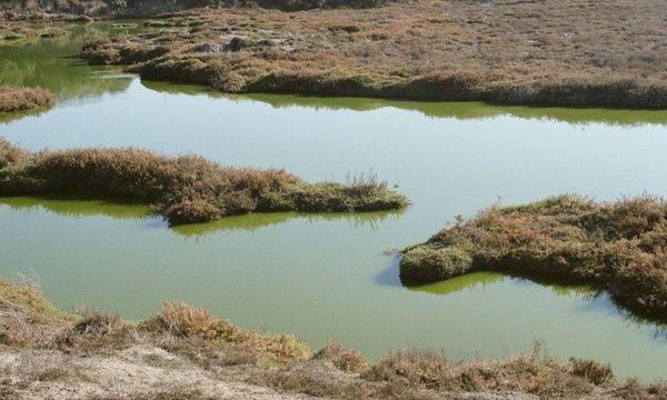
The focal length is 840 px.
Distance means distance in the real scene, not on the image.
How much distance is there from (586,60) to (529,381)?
112 ft

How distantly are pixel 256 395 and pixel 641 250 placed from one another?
31.9 ft

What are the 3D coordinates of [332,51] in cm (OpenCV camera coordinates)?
(-3, -875, 4975)

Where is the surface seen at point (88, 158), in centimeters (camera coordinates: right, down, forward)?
(-759, -129, 2614)

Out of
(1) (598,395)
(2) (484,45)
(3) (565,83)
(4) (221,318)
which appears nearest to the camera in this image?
(1) (598,395)

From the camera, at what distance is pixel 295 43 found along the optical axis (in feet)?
181

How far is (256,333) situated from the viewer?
15.1 m

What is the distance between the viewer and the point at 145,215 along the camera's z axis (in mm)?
23859

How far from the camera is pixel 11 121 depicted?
122ft

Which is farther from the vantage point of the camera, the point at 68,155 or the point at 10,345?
the point at 68,155

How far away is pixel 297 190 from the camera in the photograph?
78.7 ft

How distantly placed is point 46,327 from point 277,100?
2749 cm

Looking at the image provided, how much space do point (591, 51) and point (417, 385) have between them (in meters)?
37.9

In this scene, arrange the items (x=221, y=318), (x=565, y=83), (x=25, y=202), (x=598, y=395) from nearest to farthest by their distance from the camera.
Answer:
(x=598, y=395)
(x=221, y=318)
(x=25, y=202)
(x=565, y=83)

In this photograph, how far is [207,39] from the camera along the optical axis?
5922 centimetres

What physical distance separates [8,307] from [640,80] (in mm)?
29337

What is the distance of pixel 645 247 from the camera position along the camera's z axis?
1777 centimetres

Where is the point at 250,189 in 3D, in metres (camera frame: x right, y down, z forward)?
(-2.35, -0.30, 23.91)

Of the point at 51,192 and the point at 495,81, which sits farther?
the point at 495,81

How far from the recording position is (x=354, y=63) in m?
46.6

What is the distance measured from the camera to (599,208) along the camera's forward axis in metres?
20.0

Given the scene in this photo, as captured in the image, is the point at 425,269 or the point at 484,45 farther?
the point at 484,45

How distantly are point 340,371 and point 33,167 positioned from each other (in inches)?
679
